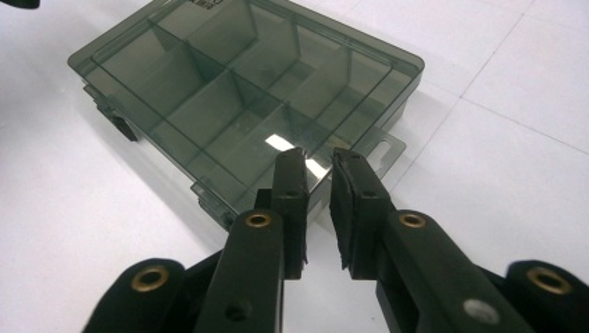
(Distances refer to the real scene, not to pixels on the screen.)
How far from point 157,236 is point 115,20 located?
9.59 inches

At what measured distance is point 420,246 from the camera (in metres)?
0.063

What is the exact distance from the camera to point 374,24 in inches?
10.06

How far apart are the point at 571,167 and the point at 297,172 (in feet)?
0.616

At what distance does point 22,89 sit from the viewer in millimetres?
270

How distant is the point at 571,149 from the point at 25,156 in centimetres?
38.2

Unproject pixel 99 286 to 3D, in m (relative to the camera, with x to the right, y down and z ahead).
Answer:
(-0.116, 0.072, 0.178)

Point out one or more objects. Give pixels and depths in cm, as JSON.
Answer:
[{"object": "box", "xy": [236, 83], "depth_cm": 19.7}]

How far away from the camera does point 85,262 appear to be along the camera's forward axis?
186 mm

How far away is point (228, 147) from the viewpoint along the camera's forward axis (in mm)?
211

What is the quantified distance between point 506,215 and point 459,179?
0.031m

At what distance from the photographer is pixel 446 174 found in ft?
0.610

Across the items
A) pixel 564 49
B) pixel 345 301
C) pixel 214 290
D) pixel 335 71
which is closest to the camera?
pixel 214 290

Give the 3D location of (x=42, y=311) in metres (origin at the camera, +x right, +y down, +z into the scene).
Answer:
(-0.147, 0.085, 0.175)

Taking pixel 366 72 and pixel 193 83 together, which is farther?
pixel 193 83

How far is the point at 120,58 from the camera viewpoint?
0.666ft

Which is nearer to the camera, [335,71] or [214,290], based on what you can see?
[214,290]

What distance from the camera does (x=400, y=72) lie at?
171 mm
